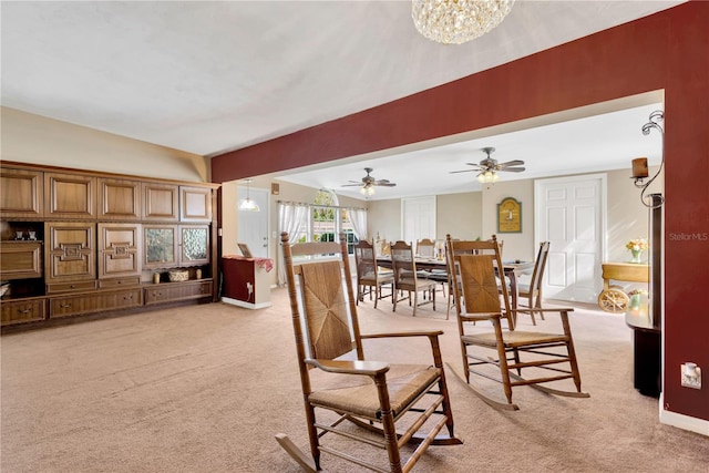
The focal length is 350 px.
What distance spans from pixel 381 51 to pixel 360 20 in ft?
1.28

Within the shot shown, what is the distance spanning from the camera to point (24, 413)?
2258mm

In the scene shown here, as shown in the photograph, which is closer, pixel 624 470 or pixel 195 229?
pixel 624 470

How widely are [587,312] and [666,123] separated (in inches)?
146

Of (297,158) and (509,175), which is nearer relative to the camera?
(297,158)

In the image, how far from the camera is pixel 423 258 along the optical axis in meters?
5.73

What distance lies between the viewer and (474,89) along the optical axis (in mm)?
2906

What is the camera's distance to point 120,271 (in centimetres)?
479

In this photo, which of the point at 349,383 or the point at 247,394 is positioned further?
the point at 247,394

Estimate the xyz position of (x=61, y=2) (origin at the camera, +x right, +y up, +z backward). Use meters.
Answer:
(-1.89, 1.50, -2.25)

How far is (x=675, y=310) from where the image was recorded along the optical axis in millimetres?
2082

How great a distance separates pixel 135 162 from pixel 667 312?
20.2 feet

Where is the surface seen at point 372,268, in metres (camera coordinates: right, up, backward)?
(0.28, -0.49, -5.34)

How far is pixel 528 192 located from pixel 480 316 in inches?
195

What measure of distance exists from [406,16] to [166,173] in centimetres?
463

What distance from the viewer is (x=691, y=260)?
2021 mm

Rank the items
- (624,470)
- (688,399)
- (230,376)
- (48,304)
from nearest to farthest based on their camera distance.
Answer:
1. (624,470)
2. (688,399)
3. (230,376)
4. (48,304)

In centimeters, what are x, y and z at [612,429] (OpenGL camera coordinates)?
(149, -112, -202)

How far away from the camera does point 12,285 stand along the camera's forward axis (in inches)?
169

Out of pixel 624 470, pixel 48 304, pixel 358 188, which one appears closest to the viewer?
pixel 624 470

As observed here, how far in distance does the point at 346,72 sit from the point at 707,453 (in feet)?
11.0

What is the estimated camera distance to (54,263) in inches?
168

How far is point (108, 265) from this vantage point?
4.68 m
